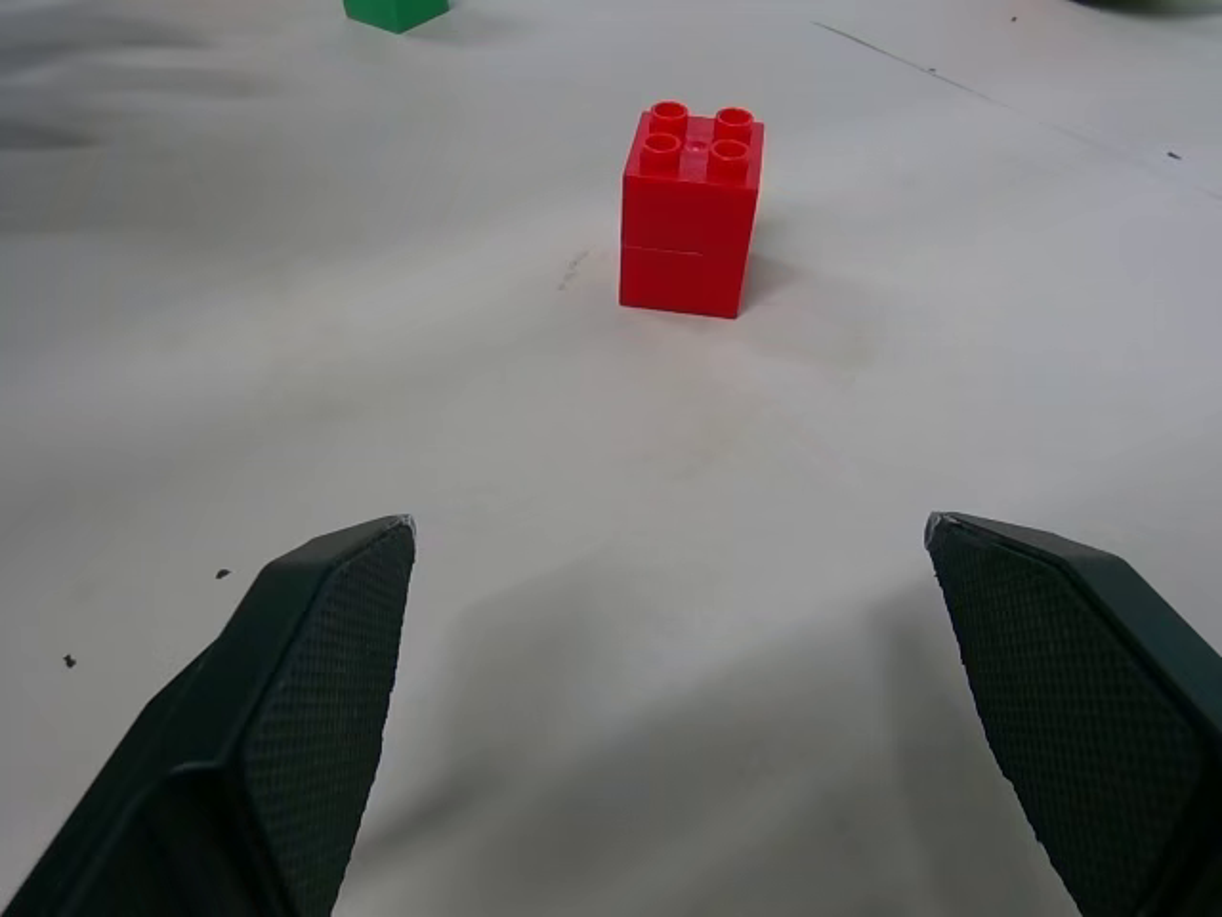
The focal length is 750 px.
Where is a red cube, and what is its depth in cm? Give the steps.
Location: (694, 167)
Endpoints: (677, 310), (699, 116)
Apparent size = √((699 - 677)² + (310 - 116)²) = 195 px
Physical size ≈ 5.0 cm
Distance = focal length · physical size / apparent size = 750 · 5.0 / 195 = 19.2 cm
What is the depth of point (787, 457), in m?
0.16
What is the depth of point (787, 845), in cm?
10.8
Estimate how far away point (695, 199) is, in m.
0.18
